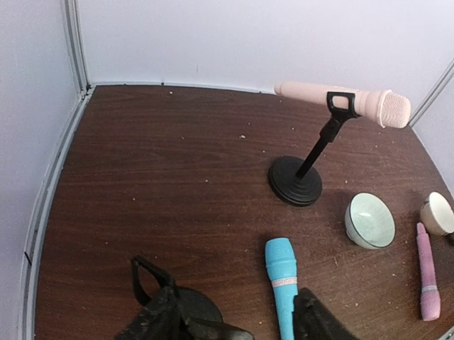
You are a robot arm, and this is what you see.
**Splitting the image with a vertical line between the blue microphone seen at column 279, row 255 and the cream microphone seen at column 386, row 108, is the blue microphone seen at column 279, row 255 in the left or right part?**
Left.

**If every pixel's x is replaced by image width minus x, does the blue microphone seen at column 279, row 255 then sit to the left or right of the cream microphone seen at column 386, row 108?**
Right.

